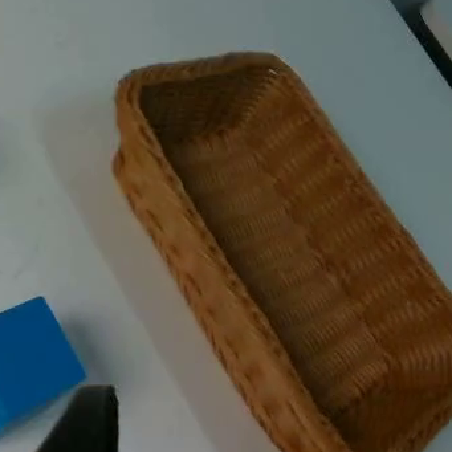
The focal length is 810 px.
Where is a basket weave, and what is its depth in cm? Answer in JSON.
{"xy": [351, 353], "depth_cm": 59.6}
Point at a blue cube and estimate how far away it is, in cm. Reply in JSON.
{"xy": [9, 362], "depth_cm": 38.8}
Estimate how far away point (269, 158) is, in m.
0.652
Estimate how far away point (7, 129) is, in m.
0.537
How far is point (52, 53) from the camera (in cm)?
60.4
